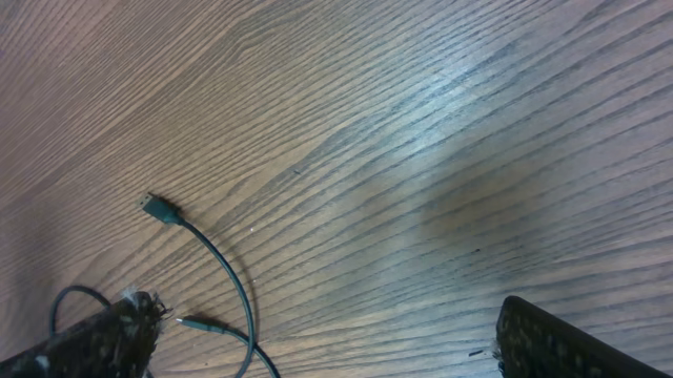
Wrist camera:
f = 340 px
the small connector near [153, 204] depth (from camera) (mm): 277
gripper lateral delta to the small connector near [153, 204] (mm): left: 148
